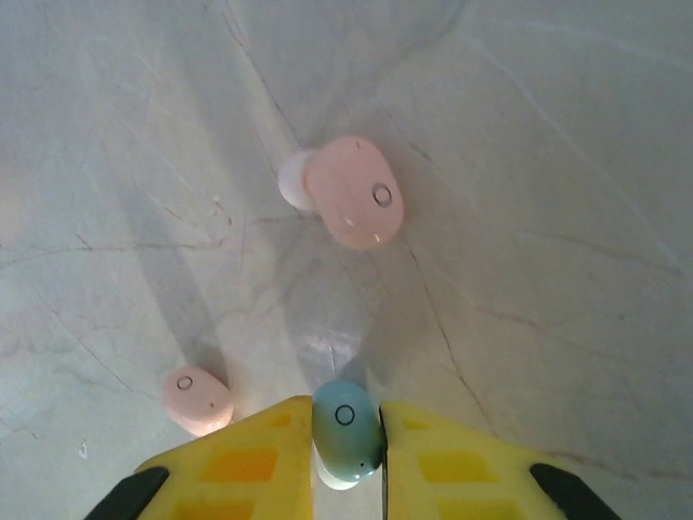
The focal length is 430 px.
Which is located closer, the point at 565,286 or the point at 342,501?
the point at 565,286

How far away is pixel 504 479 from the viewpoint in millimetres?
60

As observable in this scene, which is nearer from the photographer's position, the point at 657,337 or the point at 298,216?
the point at 657,337

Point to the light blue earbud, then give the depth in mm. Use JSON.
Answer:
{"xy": [347, 428], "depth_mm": 86}

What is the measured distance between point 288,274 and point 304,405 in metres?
0.03

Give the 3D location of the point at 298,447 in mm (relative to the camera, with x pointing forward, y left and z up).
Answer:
(69, 7, -30)

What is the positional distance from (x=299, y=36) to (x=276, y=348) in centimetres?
7.4

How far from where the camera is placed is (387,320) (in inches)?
3.70

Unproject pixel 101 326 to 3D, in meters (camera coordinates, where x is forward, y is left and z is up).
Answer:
(0.149, 0.085, -0.023)

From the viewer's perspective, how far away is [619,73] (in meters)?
0.07

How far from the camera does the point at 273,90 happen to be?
9.5 centimetres

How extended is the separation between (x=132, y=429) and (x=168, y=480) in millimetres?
111

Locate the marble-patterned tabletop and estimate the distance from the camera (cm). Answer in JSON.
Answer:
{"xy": [541, 163], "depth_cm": 7.3}

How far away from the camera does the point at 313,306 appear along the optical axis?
0.337ft

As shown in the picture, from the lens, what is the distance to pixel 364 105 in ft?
0.28

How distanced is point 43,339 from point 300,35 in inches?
6.31

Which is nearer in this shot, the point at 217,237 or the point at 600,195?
the point at 600,195

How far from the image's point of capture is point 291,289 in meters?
0.10

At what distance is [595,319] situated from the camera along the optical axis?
0.07m
